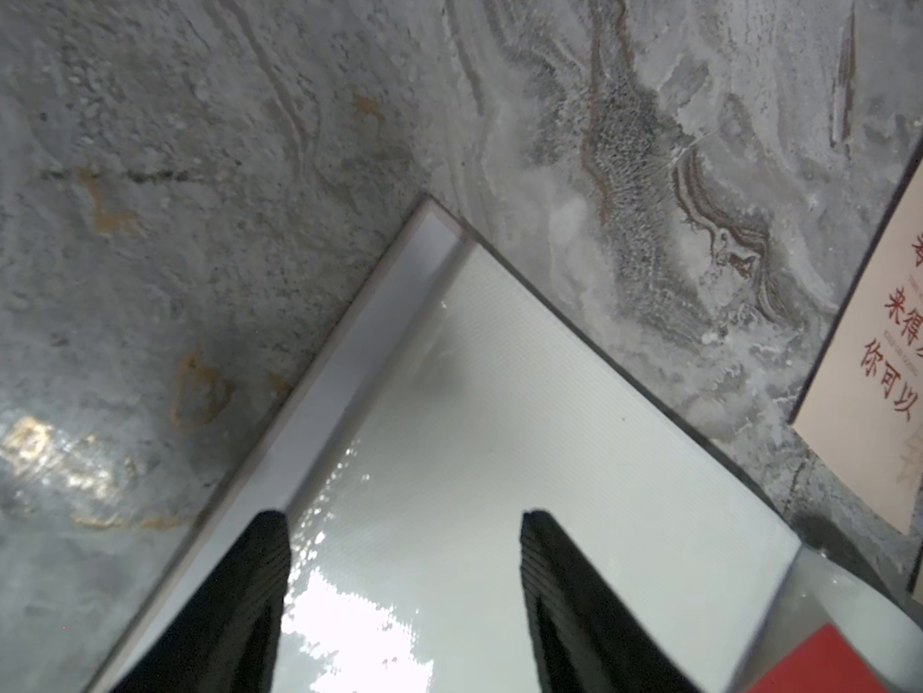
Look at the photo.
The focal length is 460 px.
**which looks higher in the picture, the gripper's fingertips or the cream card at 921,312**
the cream card at 921,312

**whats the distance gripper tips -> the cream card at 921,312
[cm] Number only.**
25.7

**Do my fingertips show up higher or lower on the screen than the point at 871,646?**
higher

